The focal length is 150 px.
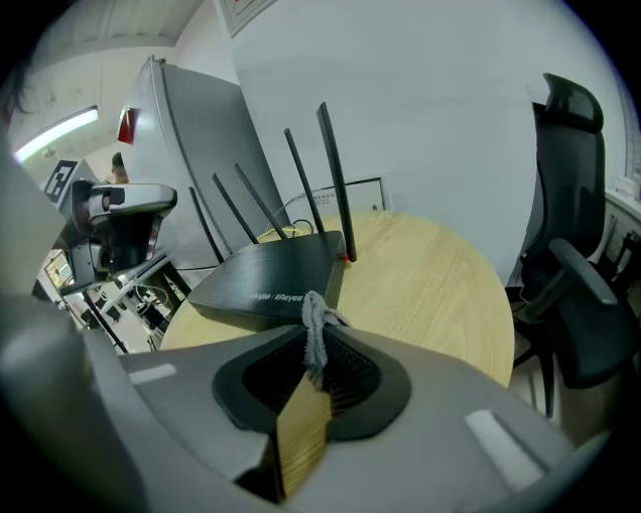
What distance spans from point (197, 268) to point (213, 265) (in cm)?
14.0

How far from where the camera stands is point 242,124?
21.01 inches

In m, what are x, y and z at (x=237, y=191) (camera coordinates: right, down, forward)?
(-0.337, -0.260, 0.540)

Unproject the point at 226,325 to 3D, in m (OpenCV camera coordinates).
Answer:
(-0.133, 0.098, 0.185)

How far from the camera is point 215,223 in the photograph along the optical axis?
44.1 centimetres

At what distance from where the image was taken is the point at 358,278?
202mm

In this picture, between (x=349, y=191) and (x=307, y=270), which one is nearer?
(x=307, y=270)

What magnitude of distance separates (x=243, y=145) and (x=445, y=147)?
0.769m

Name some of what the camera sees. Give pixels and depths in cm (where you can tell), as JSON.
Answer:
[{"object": "cloth", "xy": [313, 327], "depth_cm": 10.3}, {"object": "black office chair", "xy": [566, 249]}]

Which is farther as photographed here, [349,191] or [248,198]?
[248,198]

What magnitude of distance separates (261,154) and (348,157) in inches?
21.09

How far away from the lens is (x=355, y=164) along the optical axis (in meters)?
0.403

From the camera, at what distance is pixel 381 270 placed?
0.660 ft

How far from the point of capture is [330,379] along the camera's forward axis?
0.095m

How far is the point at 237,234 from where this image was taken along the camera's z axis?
531 millimetres

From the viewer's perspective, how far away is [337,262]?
184 millimetres

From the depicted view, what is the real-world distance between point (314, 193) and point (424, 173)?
13.78 inches
